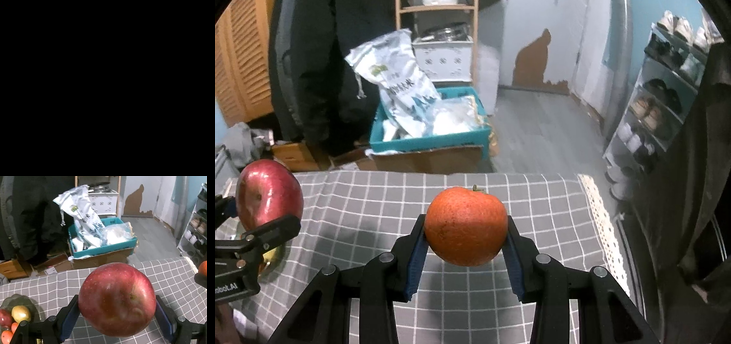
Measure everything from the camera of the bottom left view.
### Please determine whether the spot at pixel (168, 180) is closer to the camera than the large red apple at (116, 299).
No.

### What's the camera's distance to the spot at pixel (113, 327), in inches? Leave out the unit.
2.8

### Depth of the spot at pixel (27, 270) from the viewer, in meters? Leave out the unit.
0.772

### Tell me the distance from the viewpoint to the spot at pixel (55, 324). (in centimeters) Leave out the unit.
6.8

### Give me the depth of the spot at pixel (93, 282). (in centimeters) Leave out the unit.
8.4

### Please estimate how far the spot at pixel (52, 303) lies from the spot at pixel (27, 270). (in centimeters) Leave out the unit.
67.9

